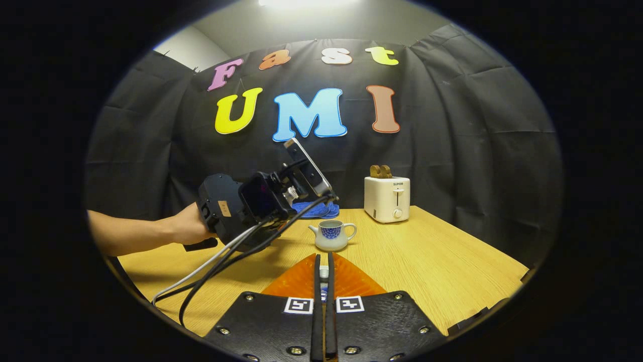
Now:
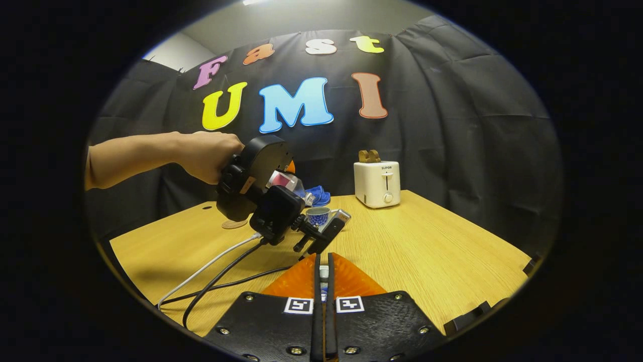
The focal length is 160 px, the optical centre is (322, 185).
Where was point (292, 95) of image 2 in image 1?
[307, 105]
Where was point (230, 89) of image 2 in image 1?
[245, 94]
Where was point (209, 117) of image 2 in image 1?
[222, 121]
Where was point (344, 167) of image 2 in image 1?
[355, 181]
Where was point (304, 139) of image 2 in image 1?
[317, 151]
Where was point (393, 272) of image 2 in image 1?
[403, 284]
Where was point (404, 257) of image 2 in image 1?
[412, 273]
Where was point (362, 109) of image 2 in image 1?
[376, 123]
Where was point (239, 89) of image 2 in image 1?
[254, 95]
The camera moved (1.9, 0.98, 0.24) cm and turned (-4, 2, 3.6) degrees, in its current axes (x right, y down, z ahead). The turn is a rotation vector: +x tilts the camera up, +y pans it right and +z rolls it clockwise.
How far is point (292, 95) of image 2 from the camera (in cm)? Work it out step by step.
Match in image 1: (307, 105)
Lens distortion: too large to triangulate
Depth by eye ≈ 63.0 cm
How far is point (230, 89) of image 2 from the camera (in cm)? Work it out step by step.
Match in image 1: (245, 94)
Lens distortion: too large to triangulate
Depth by eye ≈ 62.2 cm
